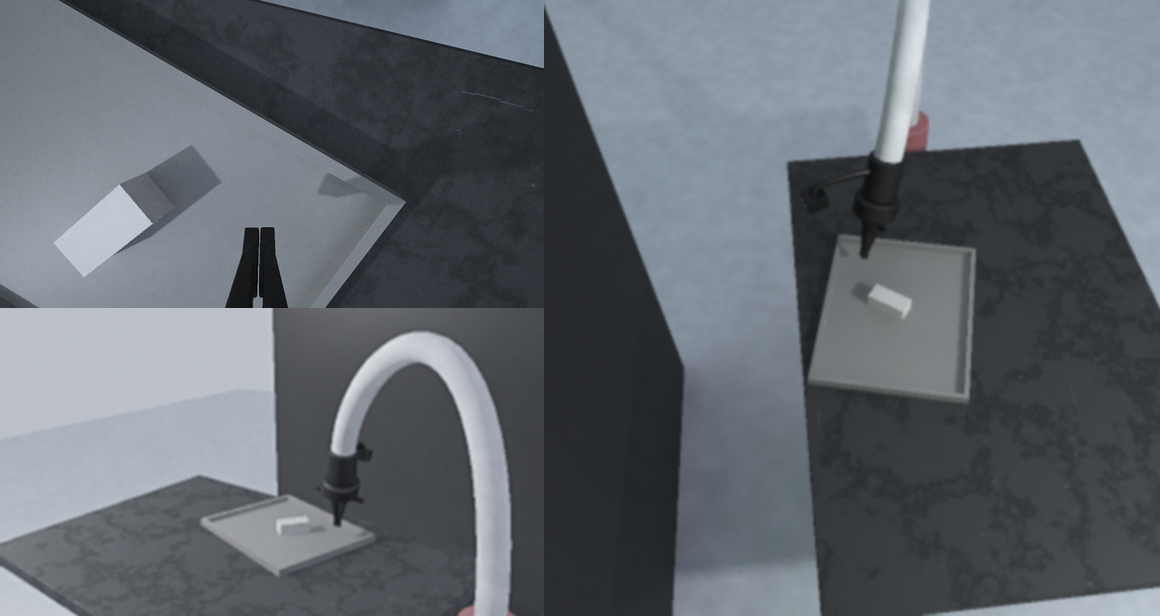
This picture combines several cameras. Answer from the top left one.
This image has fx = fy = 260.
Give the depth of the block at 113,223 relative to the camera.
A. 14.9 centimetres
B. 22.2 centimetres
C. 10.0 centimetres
A. 14.9 centimetres
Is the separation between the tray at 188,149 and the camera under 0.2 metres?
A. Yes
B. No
A. Yes
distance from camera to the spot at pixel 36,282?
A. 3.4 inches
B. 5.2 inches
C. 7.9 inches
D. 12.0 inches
C. 7.9 inches
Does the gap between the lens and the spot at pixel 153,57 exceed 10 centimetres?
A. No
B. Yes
B. Yes
